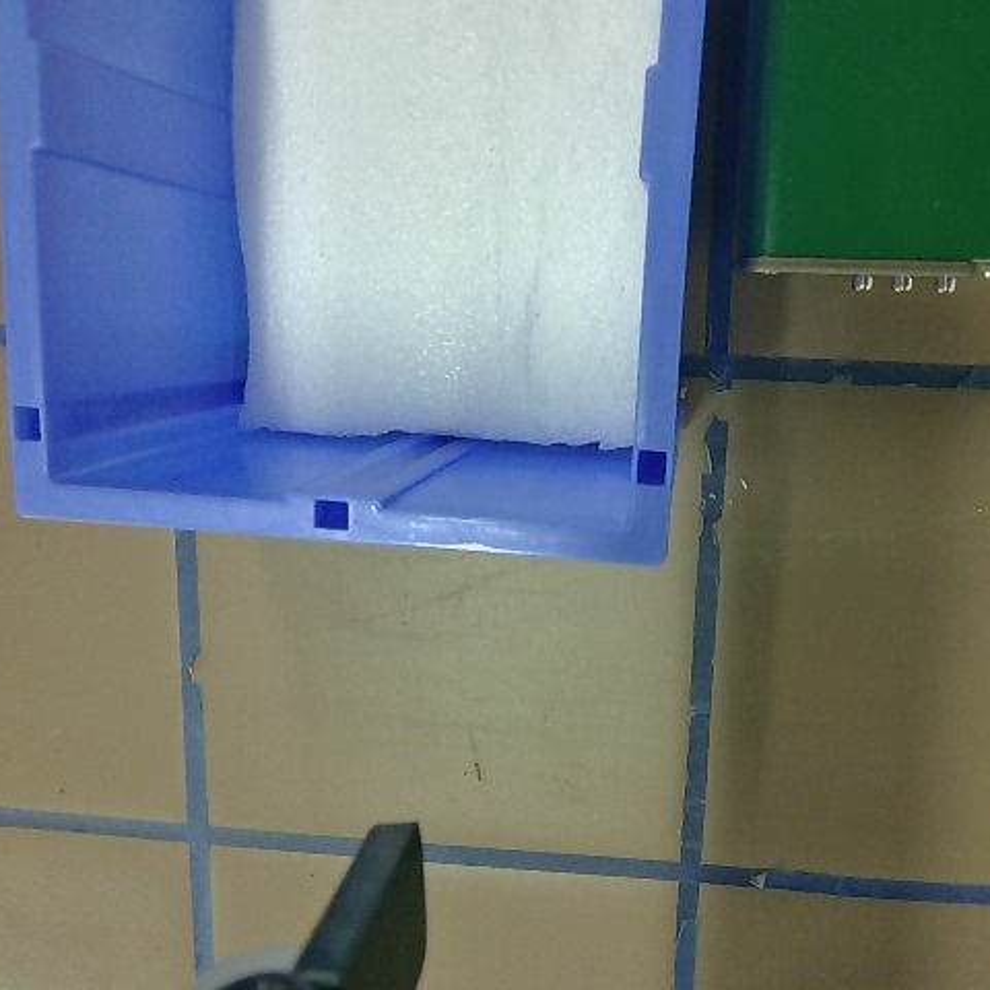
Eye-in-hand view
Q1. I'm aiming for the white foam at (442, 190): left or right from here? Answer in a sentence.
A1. With respect to the fingers, the white foam at (442, 190) is located on the left.

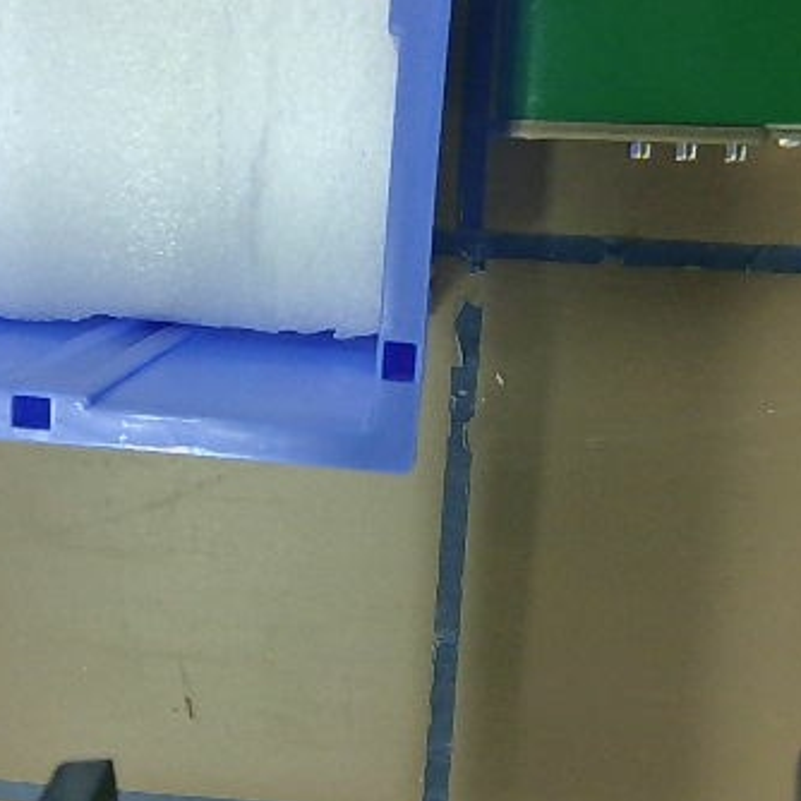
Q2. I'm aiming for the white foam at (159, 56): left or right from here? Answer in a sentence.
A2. With respect to the fingers, the white foam at (159, 56) is located on the left.

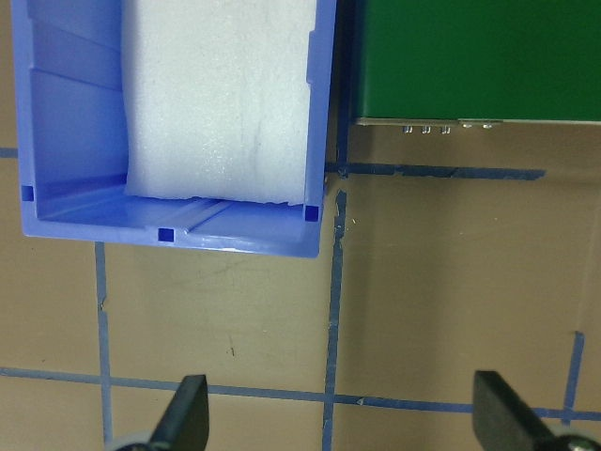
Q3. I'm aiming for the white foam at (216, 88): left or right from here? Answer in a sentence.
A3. With respect to the fingers, the white foam at (216, 88) is located on the left.

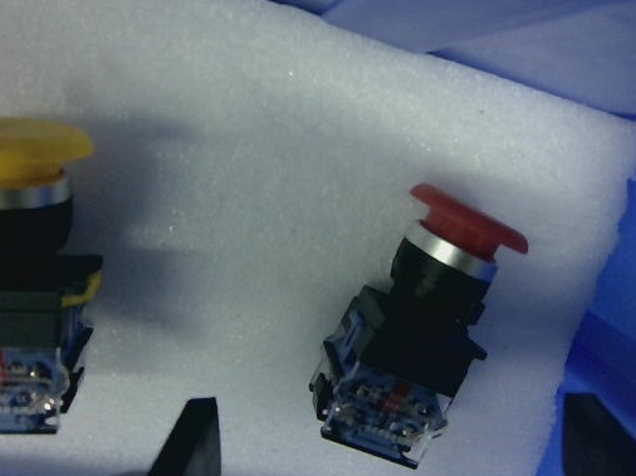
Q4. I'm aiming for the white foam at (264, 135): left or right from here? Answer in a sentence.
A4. With respect to the fingers, the white foam at (264, 135) is located on the left.

